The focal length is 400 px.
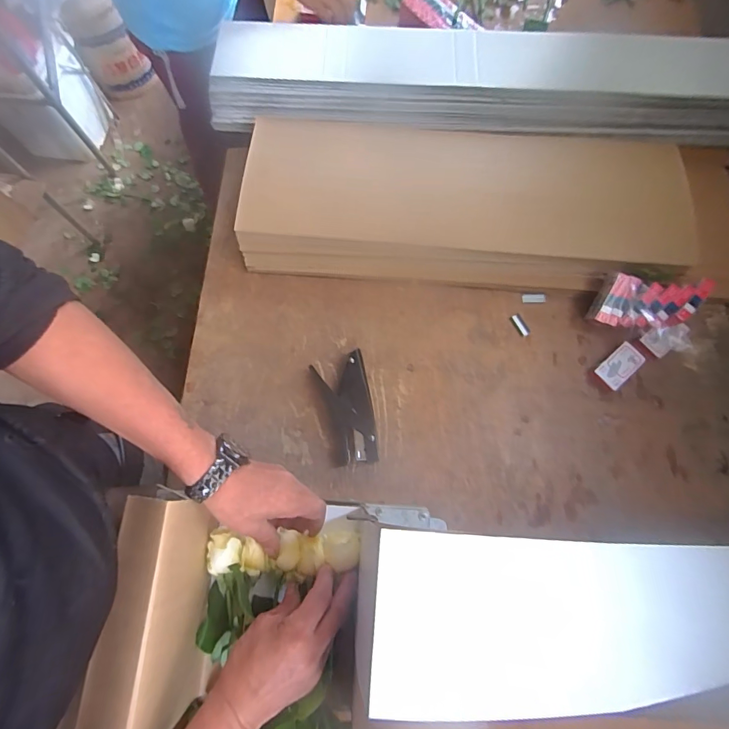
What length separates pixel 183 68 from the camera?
79.7cm

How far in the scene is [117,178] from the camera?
4.878 feet

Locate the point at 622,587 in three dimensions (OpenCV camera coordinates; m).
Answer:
(0.221, 0.192, 0.343)

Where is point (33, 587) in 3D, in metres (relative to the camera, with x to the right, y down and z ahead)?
(-0.213, 0.143, 0.253)

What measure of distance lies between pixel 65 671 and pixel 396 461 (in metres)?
0.373

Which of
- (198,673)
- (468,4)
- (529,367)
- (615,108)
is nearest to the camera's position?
(198,673)

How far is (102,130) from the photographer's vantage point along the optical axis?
147.2 centimetres

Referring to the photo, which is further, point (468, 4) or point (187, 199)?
point (187, 199)

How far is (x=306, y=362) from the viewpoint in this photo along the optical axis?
574 mm

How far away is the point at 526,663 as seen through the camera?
30.1cm

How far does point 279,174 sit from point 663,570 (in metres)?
0.672

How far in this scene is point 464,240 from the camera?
57.5 centimetres

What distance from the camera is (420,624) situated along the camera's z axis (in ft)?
0.960

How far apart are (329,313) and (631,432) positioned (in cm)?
45.1

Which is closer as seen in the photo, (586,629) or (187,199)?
(586,629)

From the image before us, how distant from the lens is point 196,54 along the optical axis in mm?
770

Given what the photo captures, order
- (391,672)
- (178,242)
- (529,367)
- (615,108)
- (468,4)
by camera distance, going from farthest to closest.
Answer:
1. (178,242)
2. (468,4)
3. (615,108)
4. (529,367)
5. (391,672)

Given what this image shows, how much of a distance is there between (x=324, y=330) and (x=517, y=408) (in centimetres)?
29.3

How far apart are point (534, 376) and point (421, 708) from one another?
0.422 m

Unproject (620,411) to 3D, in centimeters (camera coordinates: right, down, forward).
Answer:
(35.3, 6.6, 55.7)

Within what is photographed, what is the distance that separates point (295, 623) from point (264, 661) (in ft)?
0.126

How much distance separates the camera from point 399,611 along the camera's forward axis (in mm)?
293

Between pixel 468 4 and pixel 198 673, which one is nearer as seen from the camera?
pixel 198 673
